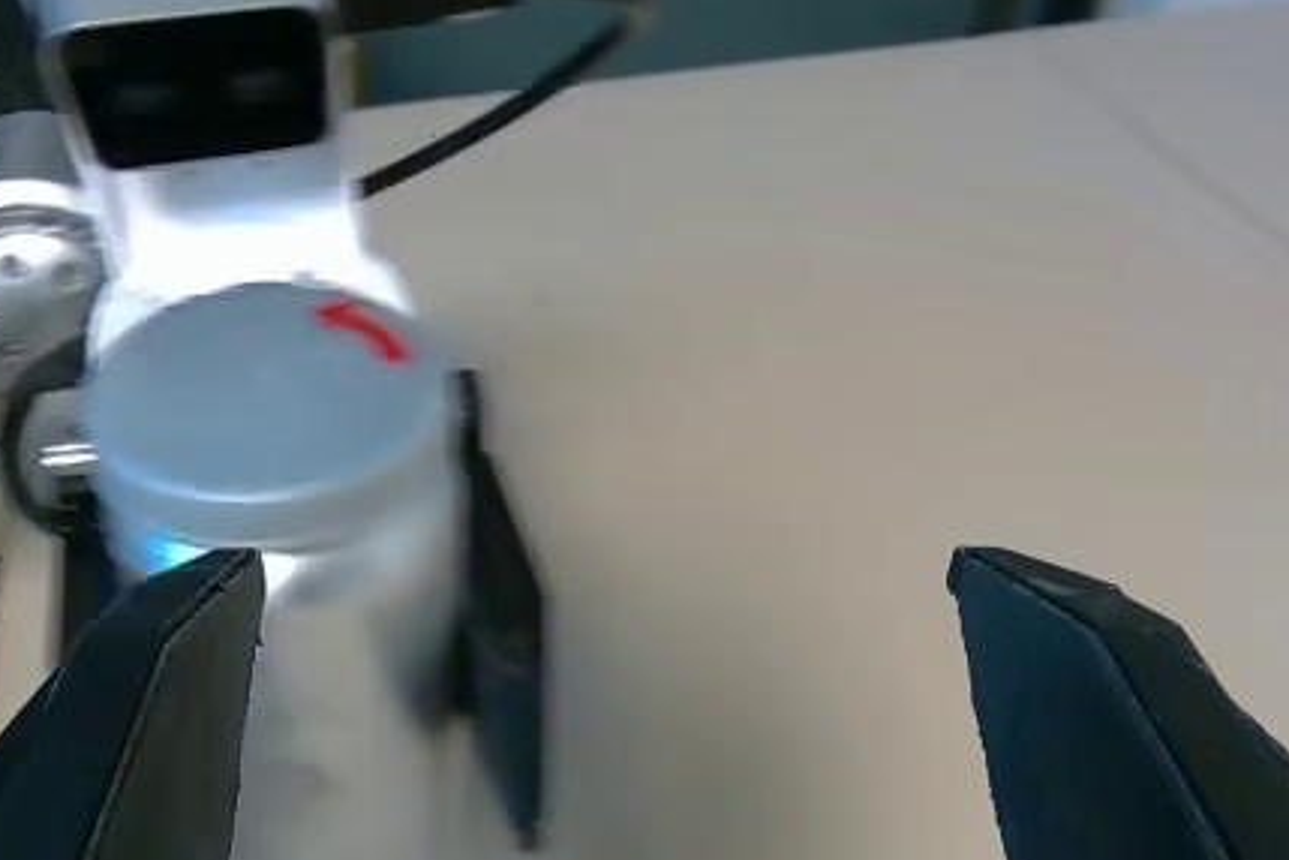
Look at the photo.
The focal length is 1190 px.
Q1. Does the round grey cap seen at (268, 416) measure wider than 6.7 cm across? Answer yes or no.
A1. no

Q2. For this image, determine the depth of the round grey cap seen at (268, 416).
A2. around 15.6 cm

